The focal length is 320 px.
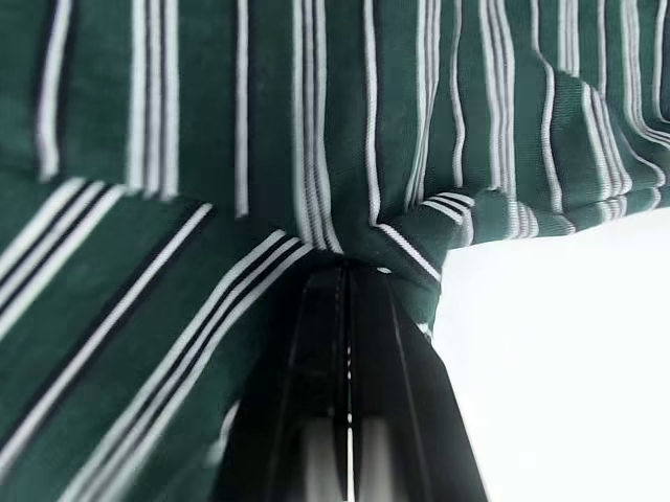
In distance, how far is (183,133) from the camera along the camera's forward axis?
0.082 metres

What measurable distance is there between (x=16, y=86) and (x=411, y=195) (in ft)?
0.342

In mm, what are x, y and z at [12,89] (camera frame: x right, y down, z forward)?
(-71, -39, 67)

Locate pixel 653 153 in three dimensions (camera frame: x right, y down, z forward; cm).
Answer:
(15.3, -5.5, 15.1)

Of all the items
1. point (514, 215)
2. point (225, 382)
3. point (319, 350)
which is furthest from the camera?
point (514, 215)

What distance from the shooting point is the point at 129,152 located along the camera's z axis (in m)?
0.079

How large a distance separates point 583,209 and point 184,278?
160 mm

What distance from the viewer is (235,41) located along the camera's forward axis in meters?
0.081

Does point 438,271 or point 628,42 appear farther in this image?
point 628,42

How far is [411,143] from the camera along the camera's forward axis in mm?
103

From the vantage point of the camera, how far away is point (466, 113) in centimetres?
12.0

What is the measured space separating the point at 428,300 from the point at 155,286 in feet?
0.250

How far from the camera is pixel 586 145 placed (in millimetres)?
135

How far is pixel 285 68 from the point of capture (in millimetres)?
85

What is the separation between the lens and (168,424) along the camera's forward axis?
3.27 inches

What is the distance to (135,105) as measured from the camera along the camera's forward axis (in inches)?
3.08

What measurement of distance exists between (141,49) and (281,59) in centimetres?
3.3

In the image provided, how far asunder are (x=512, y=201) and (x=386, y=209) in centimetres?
6.3

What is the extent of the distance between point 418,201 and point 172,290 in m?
0.083

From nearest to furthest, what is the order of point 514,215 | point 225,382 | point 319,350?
point 319,350
point 225,382
point 514,215

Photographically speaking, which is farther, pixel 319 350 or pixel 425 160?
pixel 425 160

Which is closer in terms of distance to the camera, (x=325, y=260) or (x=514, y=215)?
(x=325, y=260)

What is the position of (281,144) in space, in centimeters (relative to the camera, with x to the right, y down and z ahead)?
(-1.5, -3.3, 8.6)
